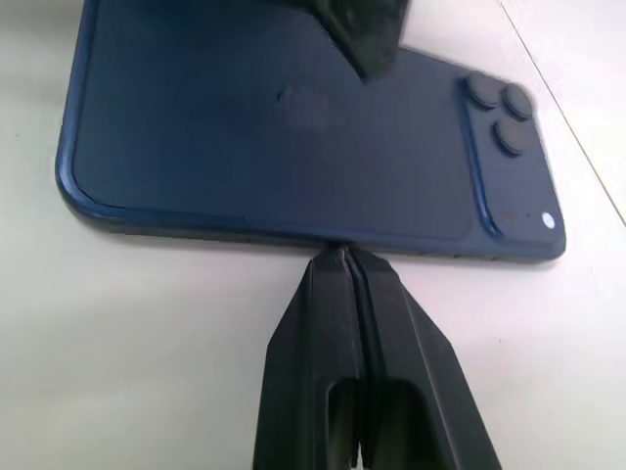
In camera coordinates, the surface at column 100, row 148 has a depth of 86 millimetres.
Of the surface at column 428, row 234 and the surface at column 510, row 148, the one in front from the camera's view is the surface at column 428, row 234.
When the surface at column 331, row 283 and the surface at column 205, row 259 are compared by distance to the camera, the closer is the surface at column 331, row 283.
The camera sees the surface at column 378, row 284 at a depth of 71 millimetres.
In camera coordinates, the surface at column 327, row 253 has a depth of 88 millimetres.
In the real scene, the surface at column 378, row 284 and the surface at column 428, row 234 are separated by 50 millimetres, point to point.
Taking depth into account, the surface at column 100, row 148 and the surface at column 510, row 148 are 137 millimetres apart.
